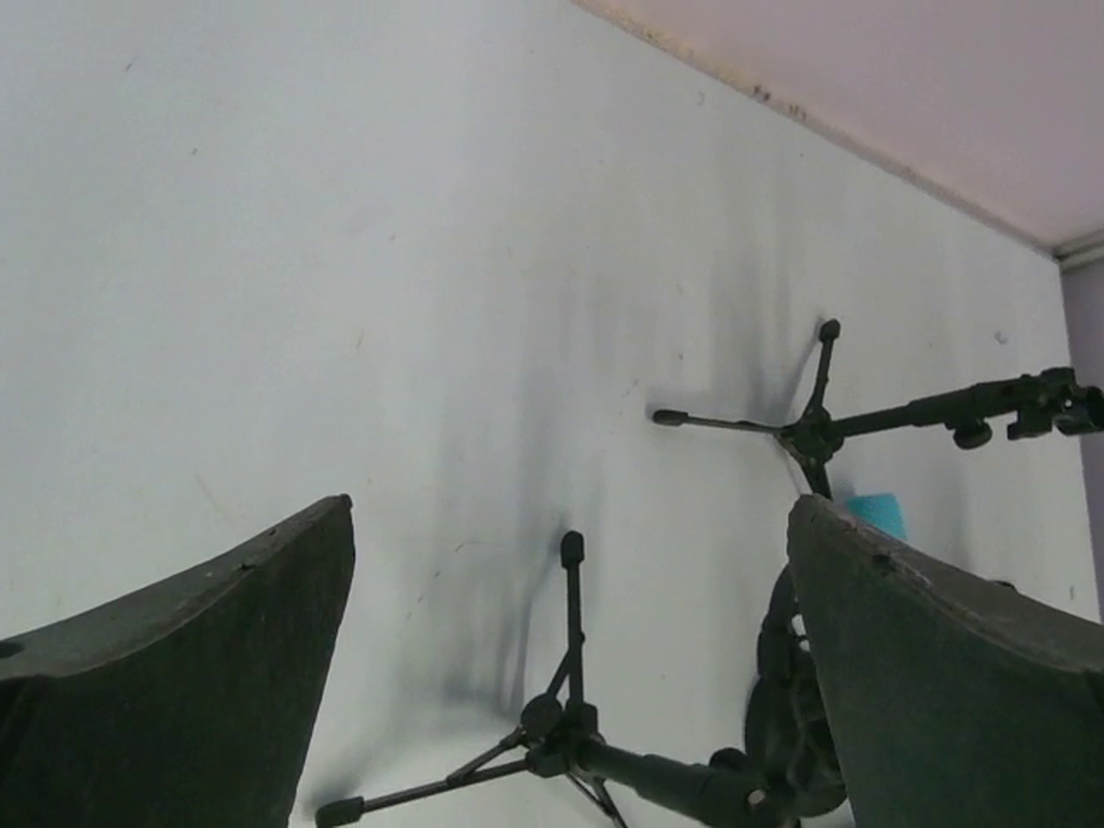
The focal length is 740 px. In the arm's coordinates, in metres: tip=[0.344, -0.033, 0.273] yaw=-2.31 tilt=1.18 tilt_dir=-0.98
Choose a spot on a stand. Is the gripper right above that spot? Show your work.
Stand: at (721, 794)
Going straight down, the gripper lands at: (304, 564)
Gap right in the picture ≈ 0.125 m
Gap up in the picture ≈ -0.088 m
Picture right, in the arm's axes = (cos(yaw), sin(yaw)) = (cos(-2.31), sin(-2.31)) = (-0.674, -0.739)
Picture up, in the arm's axes = (-sin(yaw), cos(yaw)) = (0.739, -0.674)
Move = gap right × picture right + gap up × picture up = 0.125 × (-0.674, -0.739) + (-0.088) × (0.739, -0.674) = (-0.149, -0.033) m
New position = tip + move = (0.344, -0.033) + (-0.149, -0.033) = (0.195, -0.066) m
Length of the move = √((-0.149)² + (-0.033)²) = 0.153 m
Lined up (within 0.02 m)? 0.153 ≥ 0.02, so no
